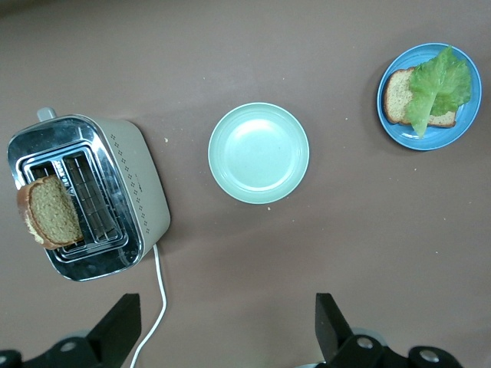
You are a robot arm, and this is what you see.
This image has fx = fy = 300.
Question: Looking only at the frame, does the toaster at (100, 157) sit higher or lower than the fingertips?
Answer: Higher.

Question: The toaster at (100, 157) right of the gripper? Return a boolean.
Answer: False

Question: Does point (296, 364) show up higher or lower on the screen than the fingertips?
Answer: Lower.

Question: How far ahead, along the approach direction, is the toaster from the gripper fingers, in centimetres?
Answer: 27.3 cm.

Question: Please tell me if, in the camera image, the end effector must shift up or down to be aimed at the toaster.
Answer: Up.

